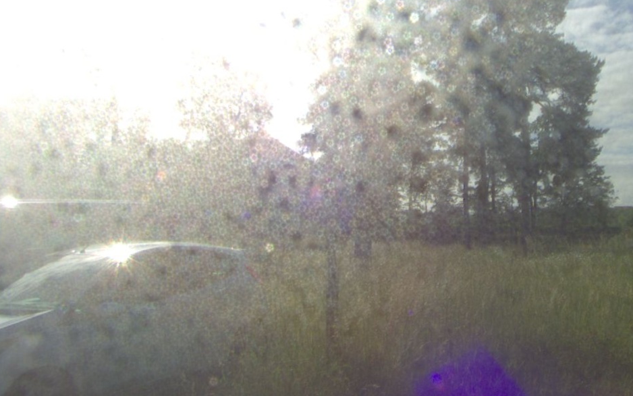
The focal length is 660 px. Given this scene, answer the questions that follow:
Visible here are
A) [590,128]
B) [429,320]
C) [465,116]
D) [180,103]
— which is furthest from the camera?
[180,103]

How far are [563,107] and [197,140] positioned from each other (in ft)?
130

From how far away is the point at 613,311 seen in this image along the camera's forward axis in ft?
25.8

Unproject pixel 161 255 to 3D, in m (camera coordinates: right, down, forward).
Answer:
(-1.48, 0.54, 6.50)

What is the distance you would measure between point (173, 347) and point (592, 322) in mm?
4600

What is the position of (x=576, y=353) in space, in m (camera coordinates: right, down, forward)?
(2.71, 1.55, 6.65)

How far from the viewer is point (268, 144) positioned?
6433 cm

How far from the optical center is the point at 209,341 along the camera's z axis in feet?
21.7

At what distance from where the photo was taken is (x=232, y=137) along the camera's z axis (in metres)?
71.3

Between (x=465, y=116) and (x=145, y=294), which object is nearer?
(x=145, y=294)

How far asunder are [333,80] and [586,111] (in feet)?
145

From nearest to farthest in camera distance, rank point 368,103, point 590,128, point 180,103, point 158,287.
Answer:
point 158,287, point 368,103, point 590,128, point 180,103

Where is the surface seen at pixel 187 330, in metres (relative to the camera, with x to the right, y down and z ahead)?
(-1.23, 1.22, 6.37)

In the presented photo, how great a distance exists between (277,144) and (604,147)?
30.1m

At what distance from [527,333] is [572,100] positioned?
146ft

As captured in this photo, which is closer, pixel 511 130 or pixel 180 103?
pixel 511 130

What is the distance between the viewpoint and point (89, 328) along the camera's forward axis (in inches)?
219

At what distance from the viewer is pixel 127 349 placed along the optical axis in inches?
228

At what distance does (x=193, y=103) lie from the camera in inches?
2703

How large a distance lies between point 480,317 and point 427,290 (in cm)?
188

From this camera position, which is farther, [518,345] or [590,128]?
[590,128]

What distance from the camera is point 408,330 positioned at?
529 centimetres

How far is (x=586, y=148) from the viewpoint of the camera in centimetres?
4584
